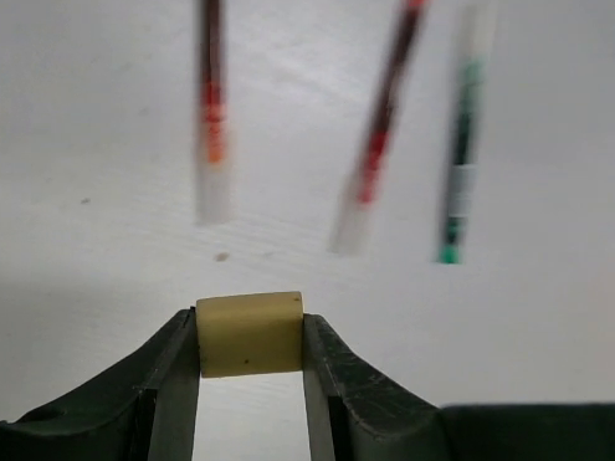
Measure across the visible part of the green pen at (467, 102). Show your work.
Physical size ≈ 14.1 cm
Endpoints: (445, 262), (481, 7)
Size in the image = √((481 - 445)² + (262 - 7)²) = 258 px
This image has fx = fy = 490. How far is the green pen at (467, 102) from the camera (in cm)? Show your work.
Depth = focal length × physical size / size in the image = 490 × 14.1 / 258 = 26.8 cm
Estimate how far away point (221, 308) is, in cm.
14.0
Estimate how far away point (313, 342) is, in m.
0.12
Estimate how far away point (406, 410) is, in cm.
7.5
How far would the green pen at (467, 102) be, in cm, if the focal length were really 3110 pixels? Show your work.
Depth = focal length × physical size / size in the image = 3110 × 14.1 / 258 = 170.0 cm
